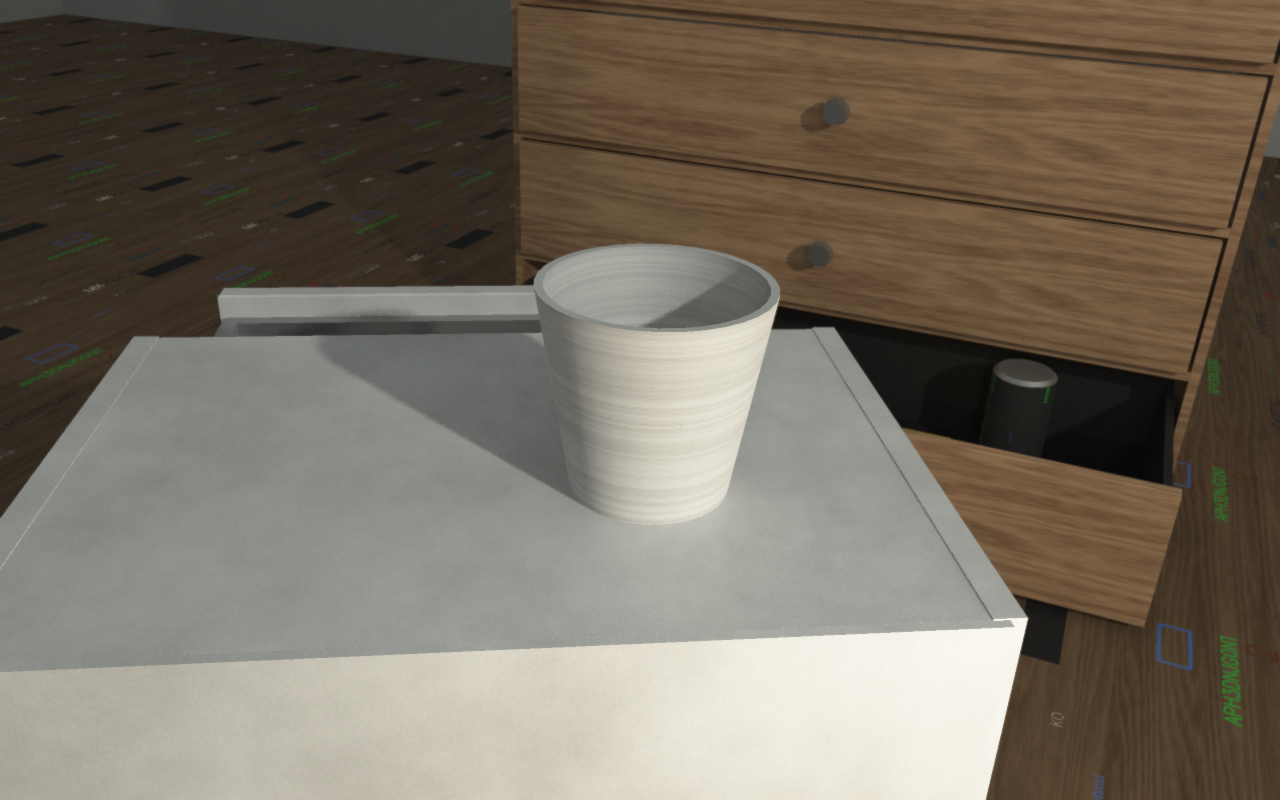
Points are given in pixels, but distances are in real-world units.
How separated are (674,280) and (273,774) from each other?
0.208m

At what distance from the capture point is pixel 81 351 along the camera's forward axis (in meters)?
1.472

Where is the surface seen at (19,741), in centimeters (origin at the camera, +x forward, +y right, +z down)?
(31.2, -17.3, 9.5)

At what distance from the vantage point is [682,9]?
1181 mm

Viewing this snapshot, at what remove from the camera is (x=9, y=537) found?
35.7 centimetres

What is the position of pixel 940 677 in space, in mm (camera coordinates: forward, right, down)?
(339, 91, 84)

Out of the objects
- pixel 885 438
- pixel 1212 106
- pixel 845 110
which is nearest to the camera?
pixel 885 438

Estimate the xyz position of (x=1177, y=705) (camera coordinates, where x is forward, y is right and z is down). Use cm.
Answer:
(92.6, 44.5, 25.3)

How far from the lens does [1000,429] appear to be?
3.921 feet

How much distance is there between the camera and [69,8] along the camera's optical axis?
13.019 feet

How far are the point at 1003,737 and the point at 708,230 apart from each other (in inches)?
25.00

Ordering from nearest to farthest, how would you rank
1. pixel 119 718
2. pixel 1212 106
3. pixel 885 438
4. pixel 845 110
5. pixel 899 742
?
pixel 119 718 < pixel 899 742 < pixel 885 438 < pixel 1212 106 < pixel 845 110

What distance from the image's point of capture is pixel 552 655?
31.9 centimetres

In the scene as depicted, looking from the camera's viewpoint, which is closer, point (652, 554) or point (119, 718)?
point (119, 718)

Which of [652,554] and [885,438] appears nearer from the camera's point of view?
[652,554]

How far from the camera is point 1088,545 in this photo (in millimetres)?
989

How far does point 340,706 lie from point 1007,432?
995mm

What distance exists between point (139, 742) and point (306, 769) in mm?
47

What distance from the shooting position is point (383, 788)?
335 millimetres

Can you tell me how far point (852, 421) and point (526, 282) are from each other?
99.7 centimetres

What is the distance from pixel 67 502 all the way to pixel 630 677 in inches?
7.96

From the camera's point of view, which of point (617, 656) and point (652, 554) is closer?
point (617, 656)

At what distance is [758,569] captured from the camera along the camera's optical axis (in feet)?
1.165
